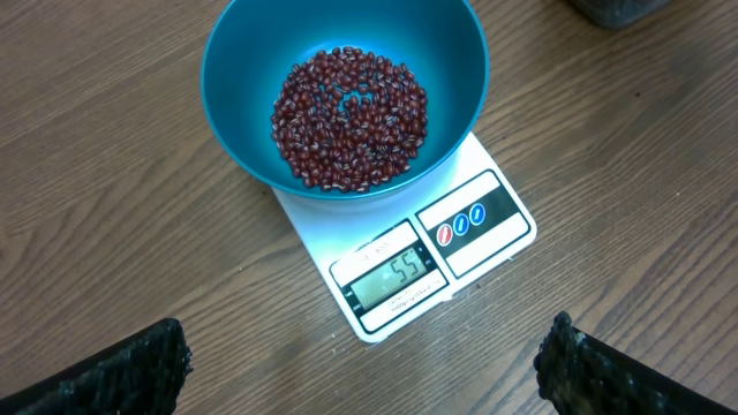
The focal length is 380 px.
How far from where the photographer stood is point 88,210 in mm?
306

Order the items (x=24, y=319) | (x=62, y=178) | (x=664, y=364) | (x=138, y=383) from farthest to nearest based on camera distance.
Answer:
(x=62, y=178) > (x=24, y=319) > (x=664, y=364) > (x=138, y=383)

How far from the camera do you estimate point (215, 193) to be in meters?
0.306

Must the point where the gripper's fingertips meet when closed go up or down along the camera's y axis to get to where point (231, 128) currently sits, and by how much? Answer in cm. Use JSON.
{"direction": "up", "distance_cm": 8.2}

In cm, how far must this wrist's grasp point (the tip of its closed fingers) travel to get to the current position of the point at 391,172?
17.4

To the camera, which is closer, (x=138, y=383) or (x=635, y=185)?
(x=138, y=383)

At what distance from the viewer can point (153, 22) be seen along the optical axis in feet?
1.174

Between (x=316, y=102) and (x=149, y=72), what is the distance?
0.183 meters

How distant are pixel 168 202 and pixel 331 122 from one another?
152mm

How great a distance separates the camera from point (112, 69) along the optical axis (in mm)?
344

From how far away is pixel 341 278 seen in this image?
10.36 inches

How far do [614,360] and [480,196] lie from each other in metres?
0.209

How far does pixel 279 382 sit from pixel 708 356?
0.301m

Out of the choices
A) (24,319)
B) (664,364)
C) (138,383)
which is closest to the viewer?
(138,383)

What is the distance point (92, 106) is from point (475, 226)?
1.144ft

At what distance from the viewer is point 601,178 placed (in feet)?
0.972

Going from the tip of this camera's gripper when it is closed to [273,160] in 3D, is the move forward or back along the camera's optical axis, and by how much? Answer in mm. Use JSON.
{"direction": "forward", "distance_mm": 160}

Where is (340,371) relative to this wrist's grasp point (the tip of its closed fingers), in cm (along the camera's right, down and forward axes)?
(-2.0, 8.2, 17.0)

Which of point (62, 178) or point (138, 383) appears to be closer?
point (138, 383)

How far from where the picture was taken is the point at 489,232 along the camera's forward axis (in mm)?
271

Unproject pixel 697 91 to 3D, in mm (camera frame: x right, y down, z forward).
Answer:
(276, -99, 313)

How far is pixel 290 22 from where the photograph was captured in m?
0.264

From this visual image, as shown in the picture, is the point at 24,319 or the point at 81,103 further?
the point at 81,103

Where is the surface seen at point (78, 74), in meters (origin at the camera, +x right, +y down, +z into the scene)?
(-0.271, -0.125, 0.345)

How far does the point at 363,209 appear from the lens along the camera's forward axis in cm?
27.4

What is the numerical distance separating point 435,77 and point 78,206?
30.5cm

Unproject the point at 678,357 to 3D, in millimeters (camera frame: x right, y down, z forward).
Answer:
(216, 105, 260)
